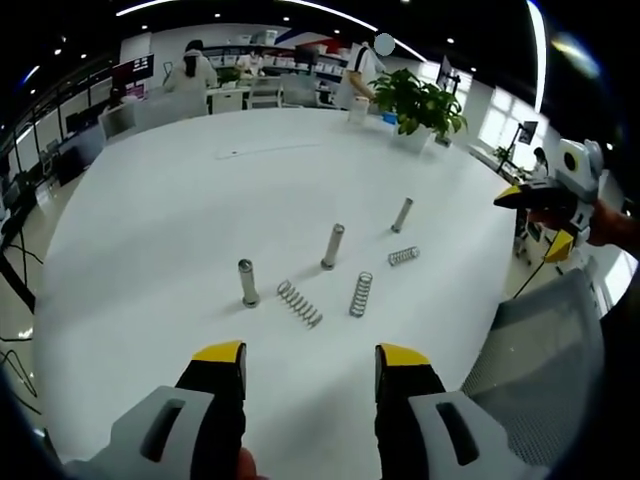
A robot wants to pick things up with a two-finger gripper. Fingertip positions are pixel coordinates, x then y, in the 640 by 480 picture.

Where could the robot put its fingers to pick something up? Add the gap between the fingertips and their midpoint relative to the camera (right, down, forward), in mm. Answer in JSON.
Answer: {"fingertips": [[231, 284], [266, 287]], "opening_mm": 32, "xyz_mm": [-58, 32, 178]}

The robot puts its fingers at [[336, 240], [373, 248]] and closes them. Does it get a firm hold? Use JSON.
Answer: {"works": false, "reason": "finger_hits_object"}

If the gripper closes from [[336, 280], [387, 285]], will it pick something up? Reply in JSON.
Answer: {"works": false, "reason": "misses"}

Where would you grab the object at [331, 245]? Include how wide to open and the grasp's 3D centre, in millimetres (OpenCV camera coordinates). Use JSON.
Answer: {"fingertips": [[323, 237], [342, 261]], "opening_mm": 38, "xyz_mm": [19, -1, 226]}

